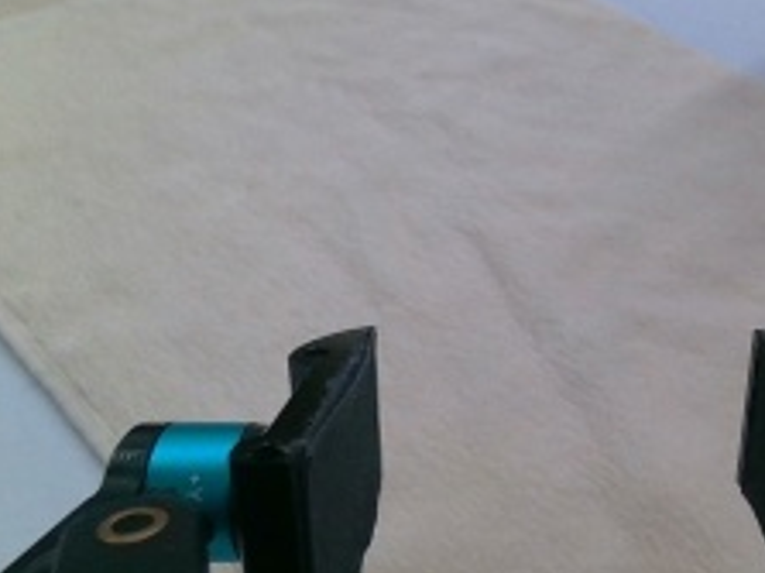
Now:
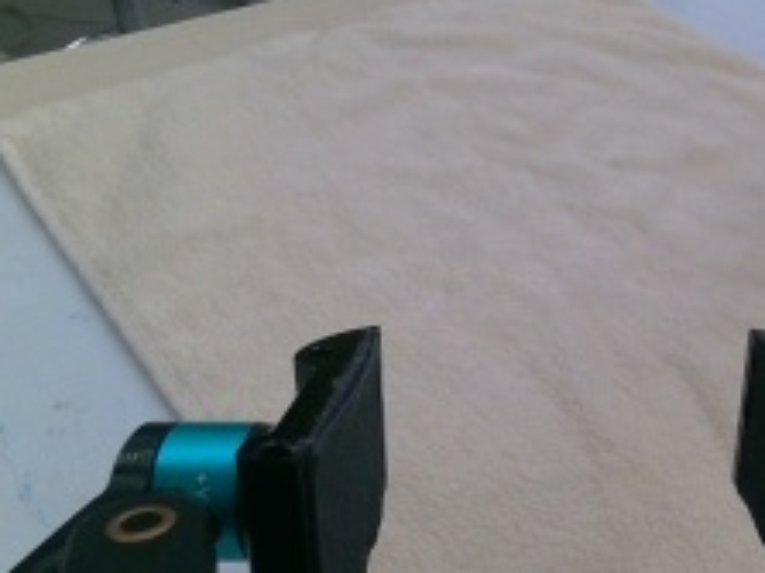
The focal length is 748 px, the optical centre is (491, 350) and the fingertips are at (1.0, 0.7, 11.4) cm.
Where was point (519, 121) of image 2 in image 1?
[336, 47]
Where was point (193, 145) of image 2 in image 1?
[6, 84]
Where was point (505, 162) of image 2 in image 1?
[321, 81]
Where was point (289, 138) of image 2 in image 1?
[104, 73]
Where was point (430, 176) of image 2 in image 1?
[244, 96]
